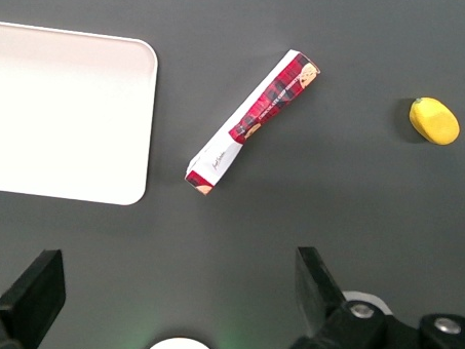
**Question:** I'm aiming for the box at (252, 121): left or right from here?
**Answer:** right

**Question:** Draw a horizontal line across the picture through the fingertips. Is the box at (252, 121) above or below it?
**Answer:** above

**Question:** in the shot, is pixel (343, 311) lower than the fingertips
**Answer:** yes

